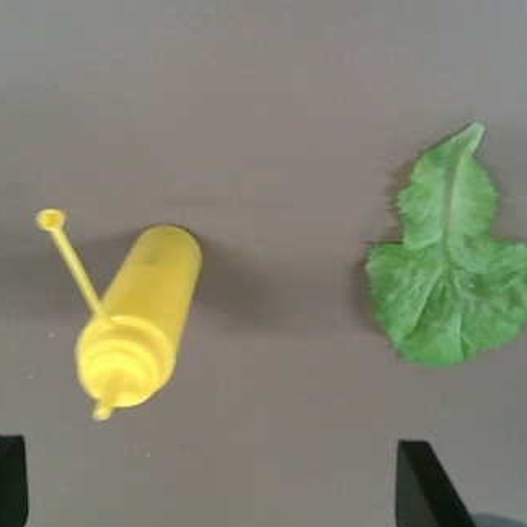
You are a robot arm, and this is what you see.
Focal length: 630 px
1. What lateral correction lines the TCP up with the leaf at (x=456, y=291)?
From here, 0.15 metres right.
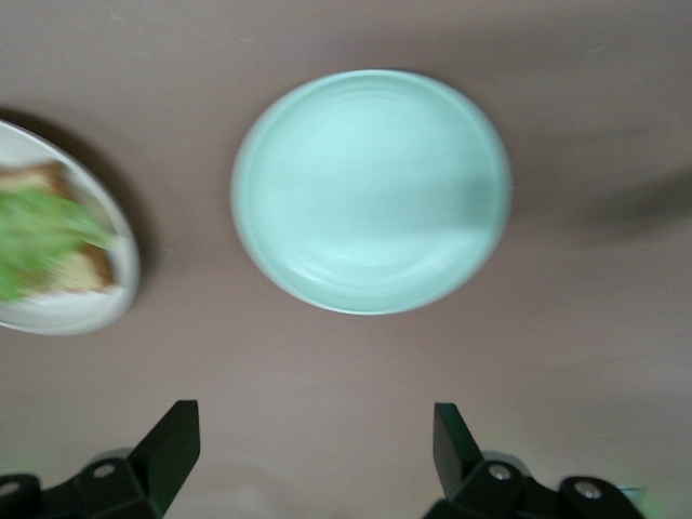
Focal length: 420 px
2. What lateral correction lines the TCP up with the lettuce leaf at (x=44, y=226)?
From here, 0.23 metres left.
